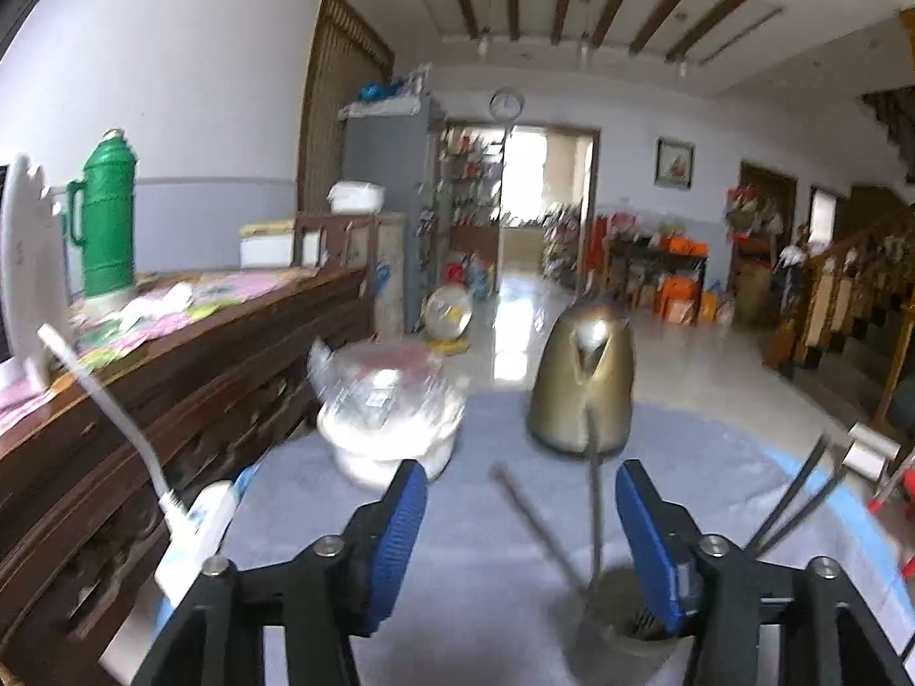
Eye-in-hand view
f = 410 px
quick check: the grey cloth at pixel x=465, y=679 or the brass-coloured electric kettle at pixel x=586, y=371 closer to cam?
Pretty sure it's the grey cloth.
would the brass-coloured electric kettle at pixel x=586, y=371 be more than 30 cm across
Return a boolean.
false
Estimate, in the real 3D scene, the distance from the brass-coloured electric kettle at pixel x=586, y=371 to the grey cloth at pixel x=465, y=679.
Somewhere around 15.2 in.
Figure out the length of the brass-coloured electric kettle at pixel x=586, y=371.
I'd say 8.2 in.
